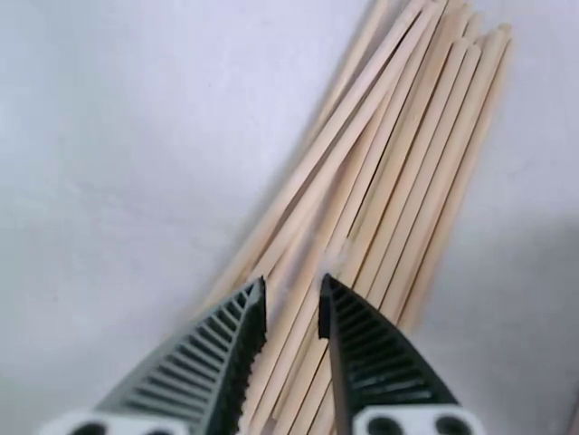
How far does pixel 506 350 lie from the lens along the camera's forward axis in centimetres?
15.8

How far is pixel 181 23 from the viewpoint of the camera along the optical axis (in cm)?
15.7

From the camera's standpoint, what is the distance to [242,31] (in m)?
0.16

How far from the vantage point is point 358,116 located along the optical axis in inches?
6.14

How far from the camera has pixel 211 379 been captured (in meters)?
0.09

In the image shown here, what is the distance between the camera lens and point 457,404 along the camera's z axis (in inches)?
3.31

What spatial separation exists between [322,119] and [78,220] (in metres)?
0.10

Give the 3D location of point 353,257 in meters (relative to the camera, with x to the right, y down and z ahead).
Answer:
(0.027, 0.016, 0.154)

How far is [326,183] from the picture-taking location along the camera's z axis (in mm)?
156

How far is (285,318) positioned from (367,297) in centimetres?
3.2

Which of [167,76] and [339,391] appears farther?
[167,76]

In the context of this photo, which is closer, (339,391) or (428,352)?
(339,391)

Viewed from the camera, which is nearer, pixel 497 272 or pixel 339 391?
pixel 339 391

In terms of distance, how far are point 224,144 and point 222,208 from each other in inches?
0.96

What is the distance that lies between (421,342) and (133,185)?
0.12 m

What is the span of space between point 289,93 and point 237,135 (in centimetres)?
2.6

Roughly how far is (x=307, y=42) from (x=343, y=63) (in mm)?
16

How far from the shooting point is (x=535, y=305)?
15.8 cm

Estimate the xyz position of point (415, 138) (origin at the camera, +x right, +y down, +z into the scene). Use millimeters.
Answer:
(52, -29, 158)

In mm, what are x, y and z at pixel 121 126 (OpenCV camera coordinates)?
(-60, -33, 155)

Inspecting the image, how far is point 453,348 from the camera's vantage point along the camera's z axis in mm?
157
